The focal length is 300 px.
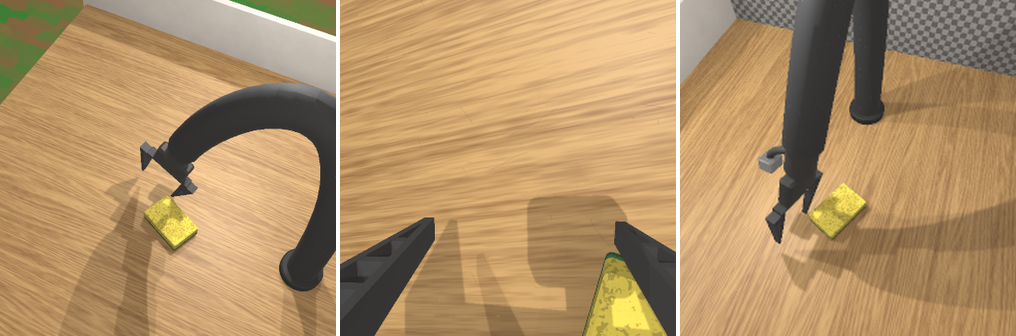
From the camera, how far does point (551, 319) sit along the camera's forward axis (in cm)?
17.1

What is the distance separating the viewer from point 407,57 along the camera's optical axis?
183 mm

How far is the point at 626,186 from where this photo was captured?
148mm

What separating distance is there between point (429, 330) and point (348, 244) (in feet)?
0.258

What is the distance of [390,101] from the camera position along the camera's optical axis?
19.1 centimetres

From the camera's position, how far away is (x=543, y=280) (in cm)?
17.0

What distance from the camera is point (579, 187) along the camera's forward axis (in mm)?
157

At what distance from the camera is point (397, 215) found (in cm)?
20.0

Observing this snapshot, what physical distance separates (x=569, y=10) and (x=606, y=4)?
18mm

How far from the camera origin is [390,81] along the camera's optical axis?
19.0cm

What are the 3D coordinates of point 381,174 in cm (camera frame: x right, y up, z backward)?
(-8.0, -0.4, -20.0)

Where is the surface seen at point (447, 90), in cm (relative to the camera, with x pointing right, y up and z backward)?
(-3.5, 4.5, -17.7)

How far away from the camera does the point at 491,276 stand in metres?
0.181

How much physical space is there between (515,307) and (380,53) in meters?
0.172

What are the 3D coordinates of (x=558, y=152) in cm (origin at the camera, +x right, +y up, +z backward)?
(2.6, 0.9, -15.8)
